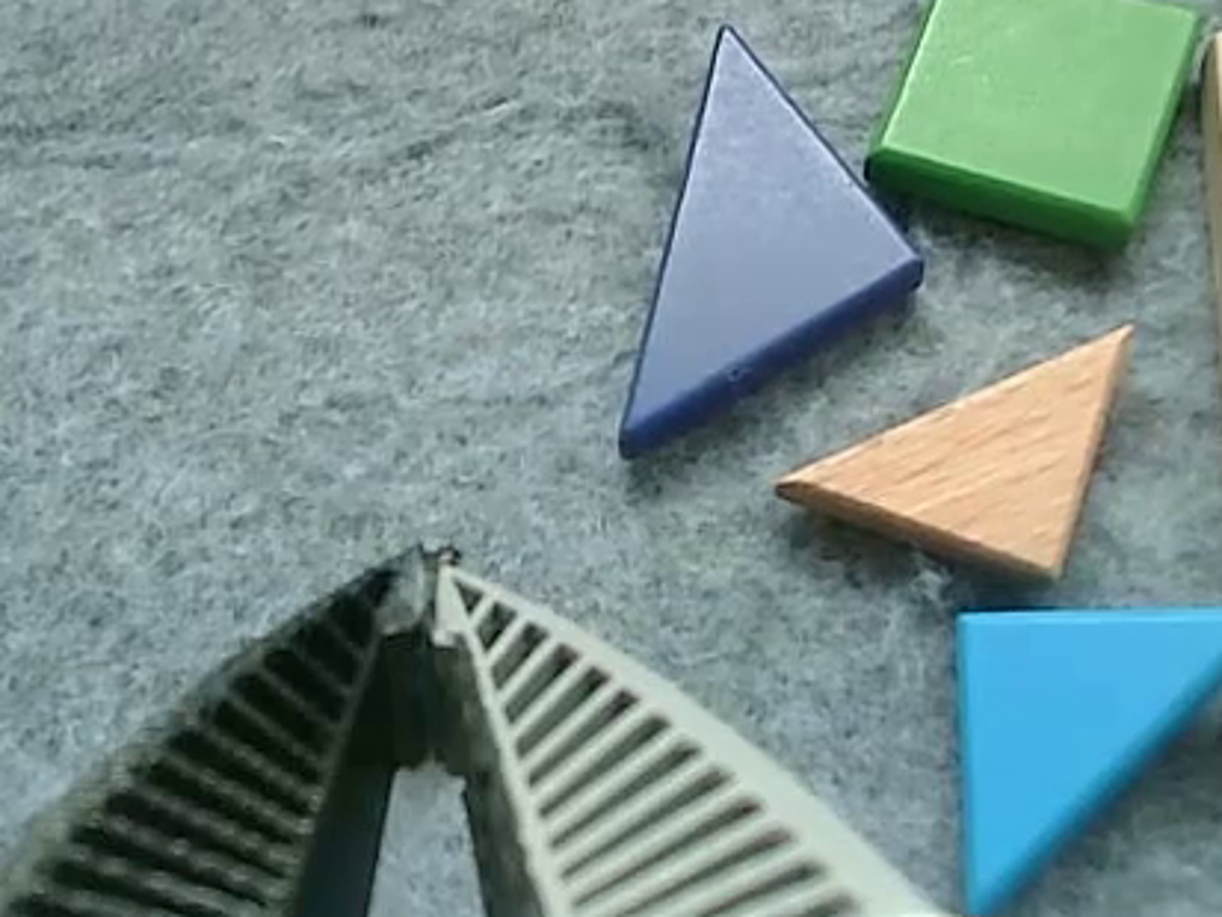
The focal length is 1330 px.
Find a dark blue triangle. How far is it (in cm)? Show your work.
Position in the image: (761, 264)
Edge pixels: (668, 239), (900, 298)
Span in pixels = sqrt((900 - 668)^2 + (298 - 239)^2) = 239 px
True span ≈ 3.1 cm
Distance = focal length * true span / span in pixels = 1330 * 3.1 / 239 = 17.3 cm
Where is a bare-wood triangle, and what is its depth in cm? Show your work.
Position in the image: (995, 465)
Edge pixels: (951, 404), (1026, 574)
Span in pixels = sqrt((1026 - 951)^2 + (574 - 404)^2) = 186 px
True span ≈ 2.2 cm
Distance = focal length * true span / span in pixels = 1330 * 2.2 / 186 = 15.7 cm
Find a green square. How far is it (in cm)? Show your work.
Position in the image: (1031, 93)
Edge pixels: (908, 62), (1170, 137)
Span in pixels = sqrt((1170 - 908)^2 + (137 - 62)^2) = 273 px
True span ≈ 3.4 cm
Distance = focal length * true span / span in pixels = 1330 * 3.4 / 273 = 16.6 cm
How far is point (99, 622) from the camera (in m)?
0.19
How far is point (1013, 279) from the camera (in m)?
0.18
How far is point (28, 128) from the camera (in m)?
0.22
